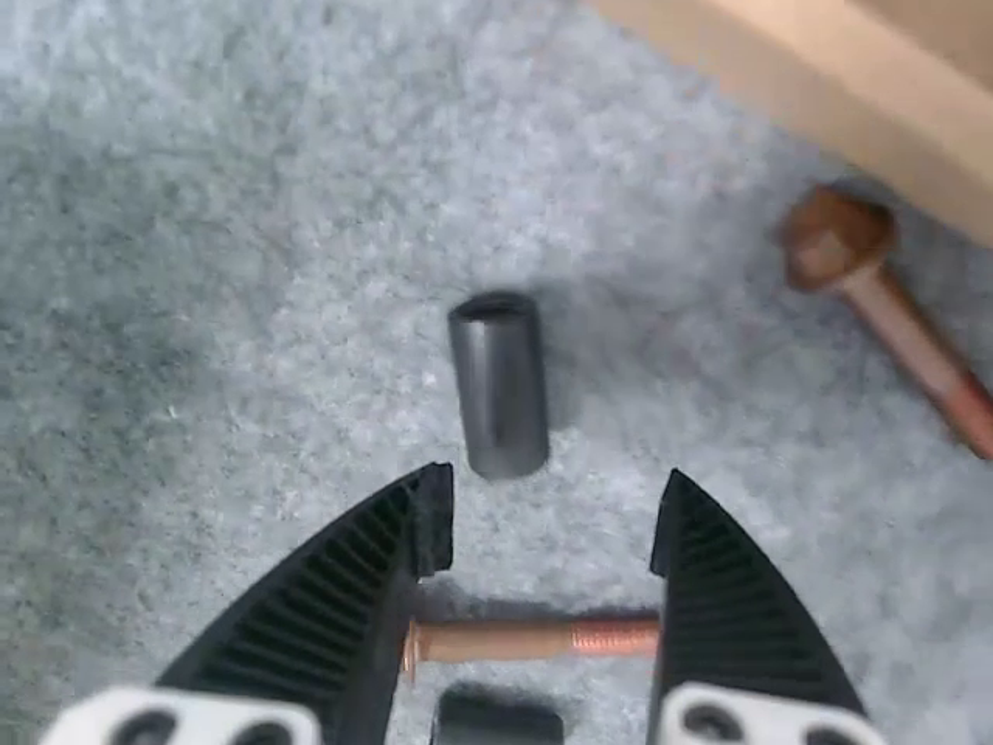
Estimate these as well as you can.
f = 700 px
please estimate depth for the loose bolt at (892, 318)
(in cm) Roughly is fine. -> 13 cm.
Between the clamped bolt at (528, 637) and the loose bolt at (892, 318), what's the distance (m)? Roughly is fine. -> 0.11 m.
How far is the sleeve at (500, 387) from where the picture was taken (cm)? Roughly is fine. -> 13 cm.
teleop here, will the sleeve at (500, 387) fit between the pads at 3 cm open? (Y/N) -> Y.
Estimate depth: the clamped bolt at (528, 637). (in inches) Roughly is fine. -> 7 in.
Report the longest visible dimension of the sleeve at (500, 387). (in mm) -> 38 mm.
